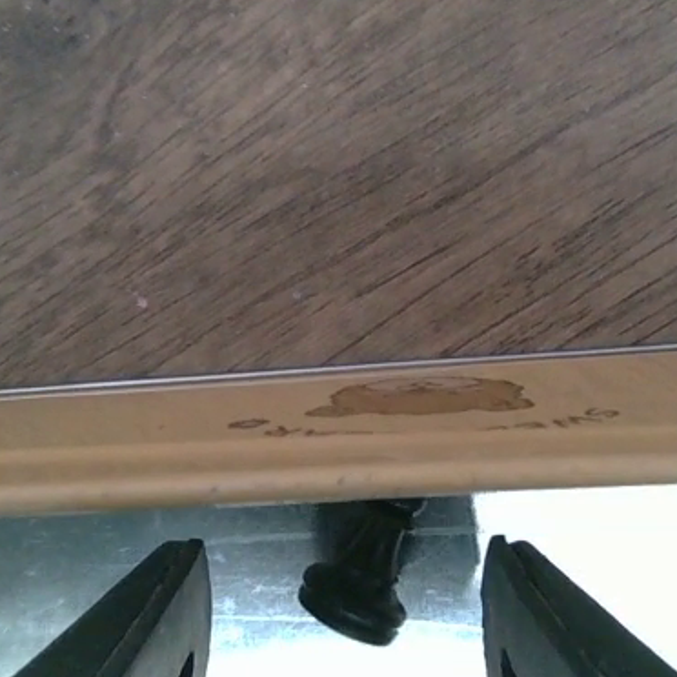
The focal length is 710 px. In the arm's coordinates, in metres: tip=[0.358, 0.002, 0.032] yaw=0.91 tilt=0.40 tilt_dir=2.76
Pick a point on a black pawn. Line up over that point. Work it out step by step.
Black pawn: pixel (350, 594)
Going straight down, the gripper lands at: (352, 557)
Error right in the image: about 0.000 m
Error up in the image: about -0.004 m
Image right, in the arm's axes = (cos(yaw), sin(yaw)) = (cos(0.91), sin(0.91)) = (0.614, 0.790)
Image up, in the arm's axes = (-sin(yaw), cos(yaw)) = (-0.790, 0.614)
Move = error right * image right + error up * image up = 0.000 * (0.614, 0.790) + (-0.004) * (-0.790, 0.614) = (0.003, -0.002) m
Target = tip + move = (0.358, 0.002) + (0.003, -0.002) = (0.361, 0.000) m
Length of the move = sqrt(0.003^2 + (-0.002)^2) = 0.004 m
Already lined up (within 0.02 m)? 0.004 < 0.02, so yes
